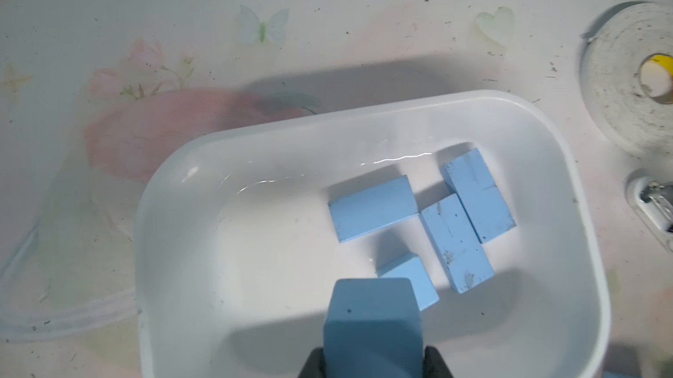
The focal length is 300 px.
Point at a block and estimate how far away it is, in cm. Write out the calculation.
Location: (373, 347)
Edges: (323, 348), (422, 346)
Size in the image = sqrt((422 - 323)^2 + (348 - 346)^2) = 99 px
Actual size: about 2.8 cm
Distance from the camera = focal length * actual size / size in the image = 300 * 2.8 / 99 = 8.5 cm
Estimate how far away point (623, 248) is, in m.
0.23
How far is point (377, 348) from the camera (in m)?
0.08
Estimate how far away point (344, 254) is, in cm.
21.7
